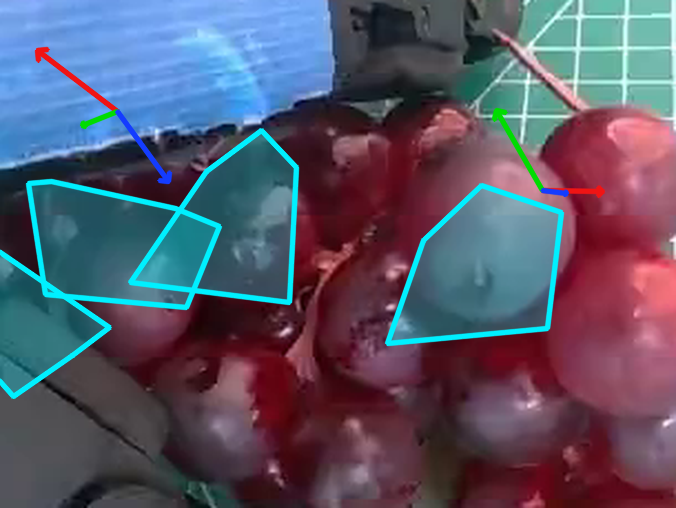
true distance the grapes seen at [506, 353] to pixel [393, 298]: 1.5 cm
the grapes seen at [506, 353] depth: 10.1 cm
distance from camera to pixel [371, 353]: 10.4 cm
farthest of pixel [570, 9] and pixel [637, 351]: Pixel [570, 9]
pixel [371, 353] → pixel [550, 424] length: 2.3 cm
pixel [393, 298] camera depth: 10.3 cm
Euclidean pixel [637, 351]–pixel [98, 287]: 6.1 cm
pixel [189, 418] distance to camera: 10.6 cm
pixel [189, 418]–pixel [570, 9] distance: 13.1 cm
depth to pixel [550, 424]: 10.0 cm
